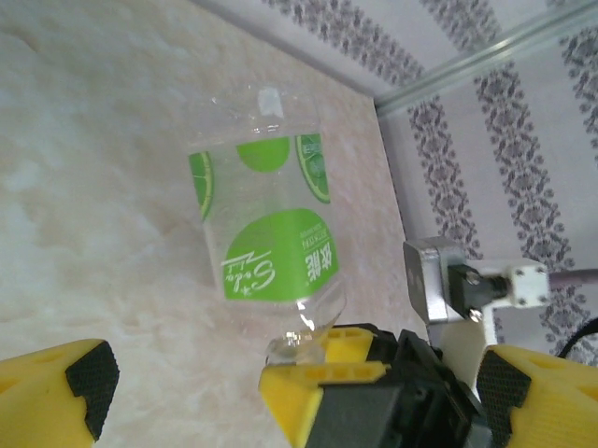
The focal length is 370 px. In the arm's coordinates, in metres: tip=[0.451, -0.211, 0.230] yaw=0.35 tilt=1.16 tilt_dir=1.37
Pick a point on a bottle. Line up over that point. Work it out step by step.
Bottle: at (272, 234)
Going straight down, the gripper lands at: (25, 379)
Offset right in the image ≈ 0.028 m
Offset up in the image ≈ 0.056 m
Image right, in the arm's axes = (cos(yaw), sin(yaw)) = (cos(0.35), sin(0.35)) = (0.939, 0.343)
Image up, in the arm's axes = (-sin(yaw), cos(yaw)) = (-0.343, 0.939)
Move = offset right · image right + offset up · image up = 0.028 · (0.939, 0.343) + 0.056 · (-0.343, 0.939) = (0.007, 0.062) m
Target = tip + move = (0.451, -0.211) + (0.007, 0.062) = (0.458, -0.149) m
Distance to move = √(0.007² + 0.062²) = 0.062 m
Lined up to begin with (within 0.02 m)? 0.062 ≥ 0.02, so no
